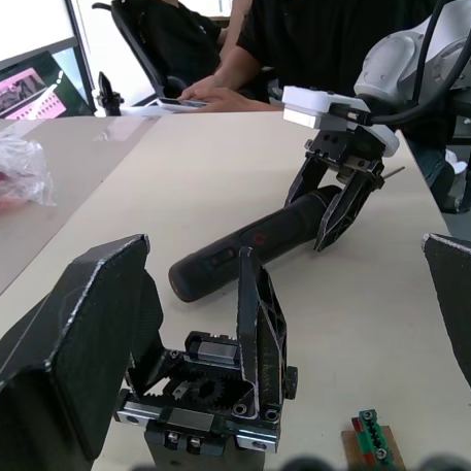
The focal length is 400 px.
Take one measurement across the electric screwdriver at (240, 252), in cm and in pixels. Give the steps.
True size ≈ 14.1 cm
Edges: (174, 288), (327, 207)
Size in pixels = sqrt((327 - 174)^2 + (288 - 207)^2) = 173 px
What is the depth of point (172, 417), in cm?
16.7
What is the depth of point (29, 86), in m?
0.947
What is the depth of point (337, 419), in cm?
22.3
